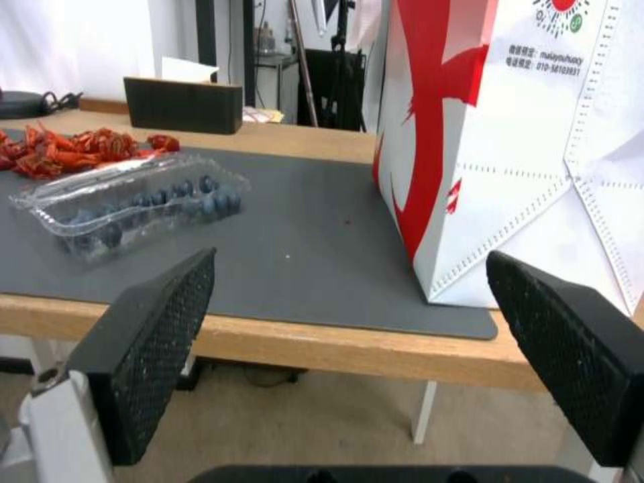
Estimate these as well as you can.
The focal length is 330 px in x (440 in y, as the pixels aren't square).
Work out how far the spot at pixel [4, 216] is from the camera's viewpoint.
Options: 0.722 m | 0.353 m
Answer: 0.353 m
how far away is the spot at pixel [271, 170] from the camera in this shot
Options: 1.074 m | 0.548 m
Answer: 0.548 m
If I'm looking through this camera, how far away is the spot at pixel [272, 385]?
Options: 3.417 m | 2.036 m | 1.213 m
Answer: 1.213 m
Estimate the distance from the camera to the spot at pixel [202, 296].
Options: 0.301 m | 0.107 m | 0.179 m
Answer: 0.107 m
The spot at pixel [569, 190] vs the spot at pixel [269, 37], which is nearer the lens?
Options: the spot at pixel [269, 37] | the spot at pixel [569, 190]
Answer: the spot at pixel [569, 190]
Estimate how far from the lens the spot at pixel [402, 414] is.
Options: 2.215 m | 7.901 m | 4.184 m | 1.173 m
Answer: 1.173 m
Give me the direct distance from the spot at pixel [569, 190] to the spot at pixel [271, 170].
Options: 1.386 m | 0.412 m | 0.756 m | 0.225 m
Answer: 0.412 m
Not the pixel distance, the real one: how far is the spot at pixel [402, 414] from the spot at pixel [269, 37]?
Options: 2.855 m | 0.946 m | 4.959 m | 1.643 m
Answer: 1.643 m
